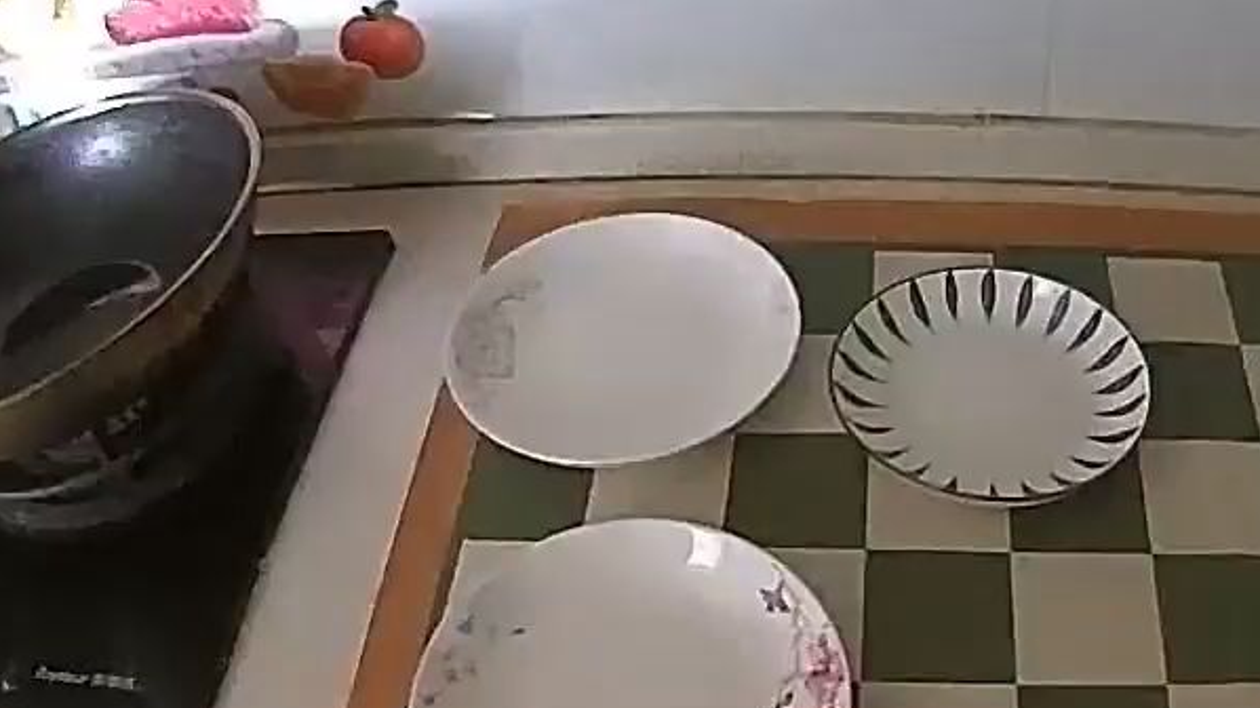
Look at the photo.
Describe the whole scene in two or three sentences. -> This is a kitchen counter seen from above, with a dark wok on a black cooktop at the left. To the right, three light-coloured plates rest on a green and beige checkered surface with an orange-brown border. A pale wall runs along the back, with a red-orange fruit-shaped item near the upper left.
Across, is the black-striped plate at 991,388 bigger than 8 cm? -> Yes.
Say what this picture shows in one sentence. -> A kitchen counter holds three white patterned plates on a checkered surface, beside a dark wok on a black cooktop.
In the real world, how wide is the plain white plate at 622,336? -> 21.2 cm.
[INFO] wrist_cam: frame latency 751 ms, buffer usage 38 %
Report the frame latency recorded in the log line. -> The frame latency is 751 ms.
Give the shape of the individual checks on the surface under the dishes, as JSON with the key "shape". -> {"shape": "square"}
